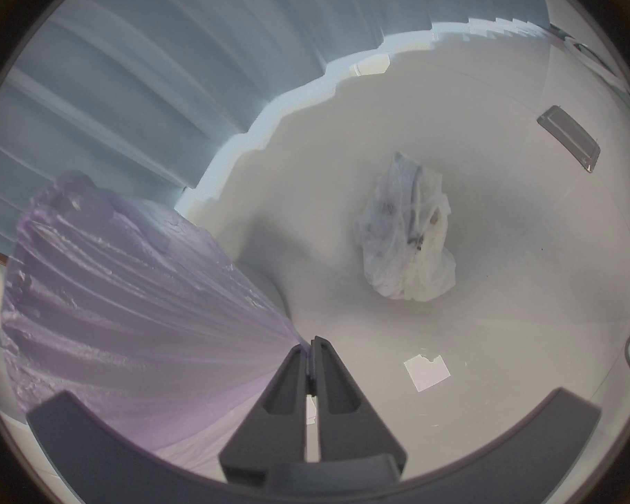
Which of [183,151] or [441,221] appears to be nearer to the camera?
[441,221]

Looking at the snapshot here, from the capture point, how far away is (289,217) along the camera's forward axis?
25.8 centimetres

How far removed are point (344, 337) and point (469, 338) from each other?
12.4 centimetres

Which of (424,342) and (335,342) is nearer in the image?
(424,342)

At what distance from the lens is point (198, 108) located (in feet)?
1.060

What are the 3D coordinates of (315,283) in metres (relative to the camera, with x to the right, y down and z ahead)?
(0.000, 0.037, 0.210)

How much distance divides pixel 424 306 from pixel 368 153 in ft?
0.662

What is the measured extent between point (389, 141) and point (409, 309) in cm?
21.3

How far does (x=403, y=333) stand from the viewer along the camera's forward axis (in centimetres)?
15.1

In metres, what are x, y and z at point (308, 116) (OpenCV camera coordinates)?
(-0.013, -0.274, 0.312)

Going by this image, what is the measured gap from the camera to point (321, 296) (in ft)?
0.662

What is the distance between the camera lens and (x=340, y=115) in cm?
26.9

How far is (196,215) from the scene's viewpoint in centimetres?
41.9

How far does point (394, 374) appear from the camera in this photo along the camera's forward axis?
0.143 metres

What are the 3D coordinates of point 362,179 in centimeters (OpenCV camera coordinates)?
(6.1, -9.3, 21.7)

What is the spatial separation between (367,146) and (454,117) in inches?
5.34

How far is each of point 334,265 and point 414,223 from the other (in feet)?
0.377

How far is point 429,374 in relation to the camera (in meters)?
0.128

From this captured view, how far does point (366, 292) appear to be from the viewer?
180 millimetres

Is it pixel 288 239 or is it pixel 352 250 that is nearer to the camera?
pixel 352 250

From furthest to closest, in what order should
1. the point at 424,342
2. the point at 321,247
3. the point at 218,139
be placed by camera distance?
the point at 218,139
the point at 321,247
the point at 424,342

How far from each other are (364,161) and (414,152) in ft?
0.220

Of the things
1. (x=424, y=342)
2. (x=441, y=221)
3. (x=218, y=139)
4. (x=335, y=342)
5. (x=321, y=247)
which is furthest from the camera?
(x=218, y=139)
